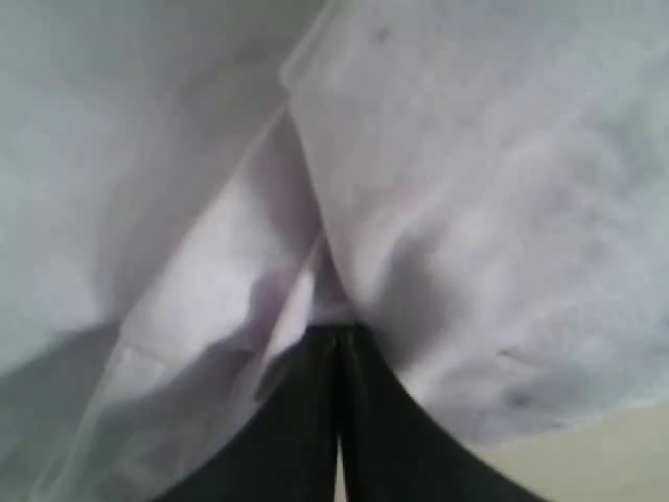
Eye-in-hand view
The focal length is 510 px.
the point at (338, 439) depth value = 10.3 centimetres
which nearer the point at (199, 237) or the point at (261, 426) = the point at (261, 426)
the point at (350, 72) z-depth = 9.7 centimetres
